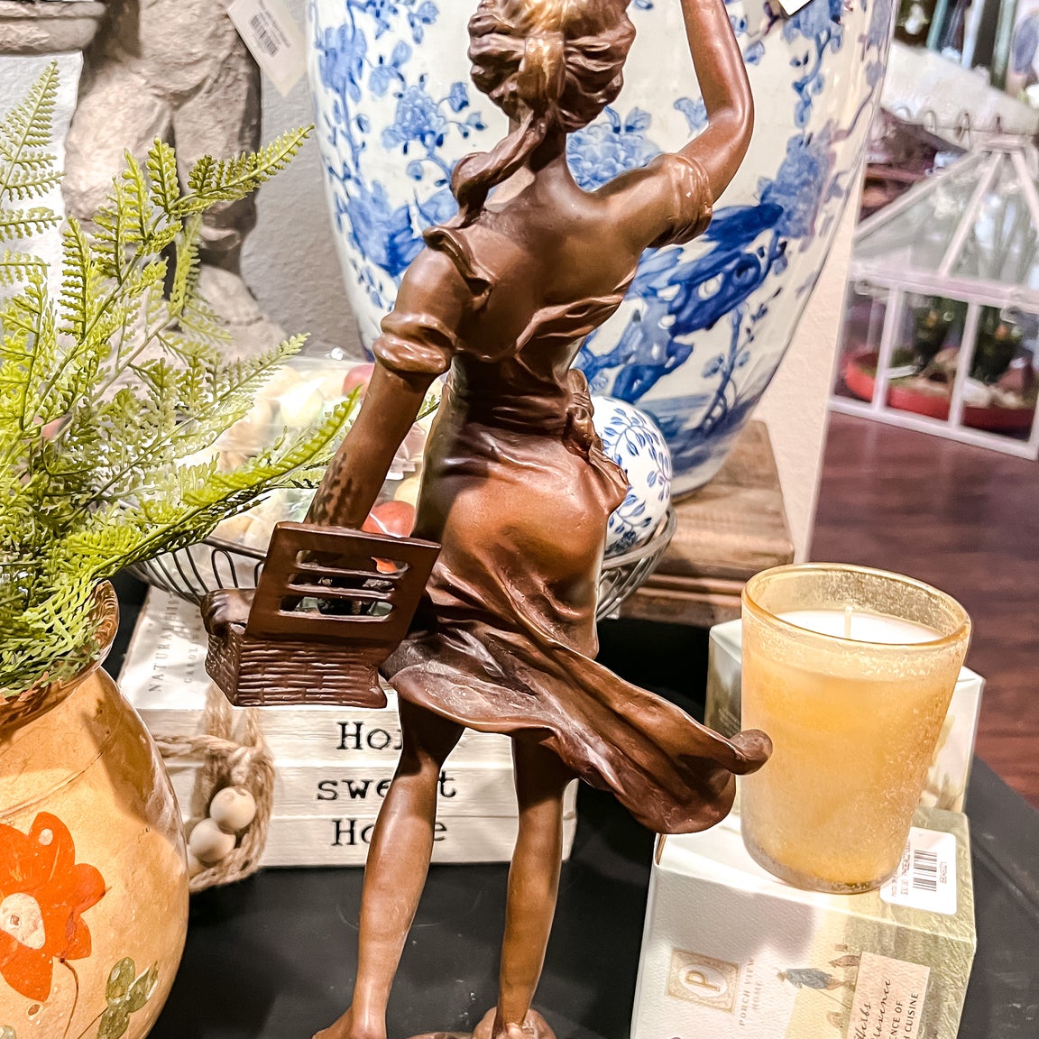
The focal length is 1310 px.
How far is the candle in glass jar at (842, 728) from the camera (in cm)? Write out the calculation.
Endpoints: (850, 565), (850, 893)
Physical size: about 13.6 cm
Size in the image = 893 - 565 = 328 px
Depth = focal length * physical size / size in the image = 1310 * 13.6 / 328 = 54.3 cm
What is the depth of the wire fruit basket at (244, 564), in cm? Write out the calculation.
Endpoints: (134, 574), (671, 537)
Physical size: about 27.3 cm
Size in the image = sqrt((671 - 134)^2 + (574 - 537)^2) = 538 px
Depth = focal length * physical size / size in the image = 1310 * 27.3 / 538 = 66.5 cm
